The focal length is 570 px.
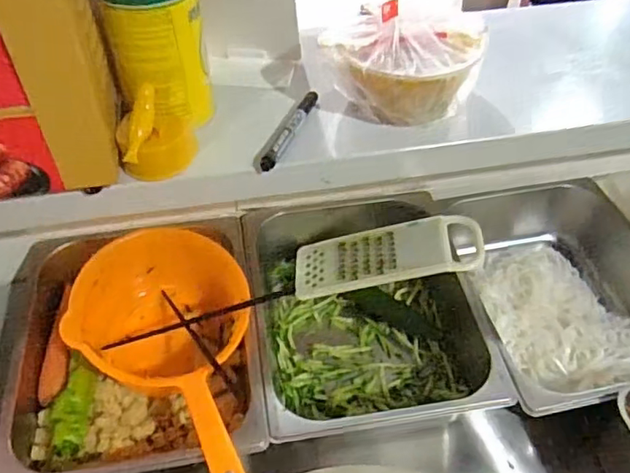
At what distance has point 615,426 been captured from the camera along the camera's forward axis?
61.8 cm

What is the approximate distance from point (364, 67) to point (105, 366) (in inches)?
15.82

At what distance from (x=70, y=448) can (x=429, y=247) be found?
0.463 meters

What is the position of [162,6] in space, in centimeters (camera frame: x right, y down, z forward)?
(-14.8, -22.4, 55.5)

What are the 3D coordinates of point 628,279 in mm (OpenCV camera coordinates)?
(422, 58, 768)

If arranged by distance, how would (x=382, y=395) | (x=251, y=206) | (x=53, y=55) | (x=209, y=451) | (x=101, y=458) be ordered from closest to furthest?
(x=53, y=55) < (x=209, y=451) < (x=101, y=458) < (x=382, y=395) < (x=251, y=206)

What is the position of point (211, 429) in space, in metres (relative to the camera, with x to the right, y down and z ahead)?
(-0.099, 0.185, 0.546)

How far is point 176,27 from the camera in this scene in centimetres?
56.9

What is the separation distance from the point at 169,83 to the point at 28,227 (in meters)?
0.329

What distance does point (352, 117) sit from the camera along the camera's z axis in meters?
0.676

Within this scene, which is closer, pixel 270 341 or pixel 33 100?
pixel 33 100

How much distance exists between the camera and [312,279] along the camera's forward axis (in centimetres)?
76.5

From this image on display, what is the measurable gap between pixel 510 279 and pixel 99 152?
53.2 cm

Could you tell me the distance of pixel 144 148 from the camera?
23.23 inches

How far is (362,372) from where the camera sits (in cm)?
71.2

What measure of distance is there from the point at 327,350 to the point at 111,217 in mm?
356

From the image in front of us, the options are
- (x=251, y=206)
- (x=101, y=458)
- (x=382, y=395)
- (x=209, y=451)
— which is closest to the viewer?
(x=209, y=451)

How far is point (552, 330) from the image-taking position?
2.312 ft

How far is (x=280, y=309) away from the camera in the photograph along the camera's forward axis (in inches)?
30.29

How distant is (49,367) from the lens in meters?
0.648

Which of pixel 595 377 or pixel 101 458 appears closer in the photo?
pixel 101 458

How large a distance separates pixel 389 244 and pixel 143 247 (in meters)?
0.311

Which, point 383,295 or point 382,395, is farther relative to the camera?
point 383,295
